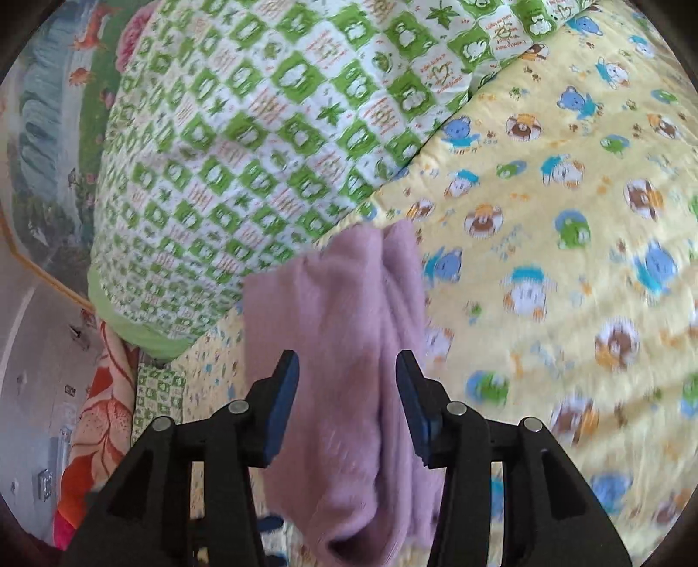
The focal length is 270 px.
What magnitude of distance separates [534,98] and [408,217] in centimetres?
17.3

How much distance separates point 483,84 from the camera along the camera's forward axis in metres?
0.166

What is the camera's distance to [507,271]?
0.487 ft

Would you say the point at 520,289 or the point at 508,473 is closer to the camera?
the point at 508,473

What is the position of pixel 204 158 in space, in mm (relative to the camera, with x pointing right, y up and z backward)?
(-165, 151, -256)

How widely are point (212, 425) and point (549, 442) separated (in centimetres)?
10.4

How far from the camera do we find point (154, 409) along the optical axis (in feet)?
1.966

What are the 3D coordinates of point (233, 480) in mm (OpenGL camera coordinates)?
(-28, -47, -49)

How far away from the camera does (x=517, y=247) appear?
0.147 metres

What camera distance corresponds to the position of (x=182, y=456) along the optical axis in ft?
0.199

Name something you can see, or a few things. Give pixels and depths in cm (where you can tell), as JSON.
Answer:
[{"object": "garment", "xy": [349, 314]}, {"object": "green-and-white checked blanket", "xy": [244, 144], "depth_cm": 24.1}, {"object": "orange floral blanket", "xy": [105, 415]}]

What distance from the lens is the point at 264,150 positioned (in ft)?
0.814

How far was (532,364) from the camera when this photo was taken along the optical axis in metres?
0.125

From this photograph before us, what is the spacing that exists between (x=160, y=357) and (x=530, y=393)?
0.955 metres

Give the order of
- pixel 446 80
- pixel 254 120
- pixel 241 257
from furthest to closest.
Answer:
pixel 241 257
pixel 254 120
pixel 446 80

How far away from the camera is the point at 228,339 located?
468mm

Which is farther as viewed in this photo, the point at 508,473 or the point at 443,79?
the point at 443,79

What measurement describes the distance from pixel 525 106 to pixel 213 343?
638 millimetres
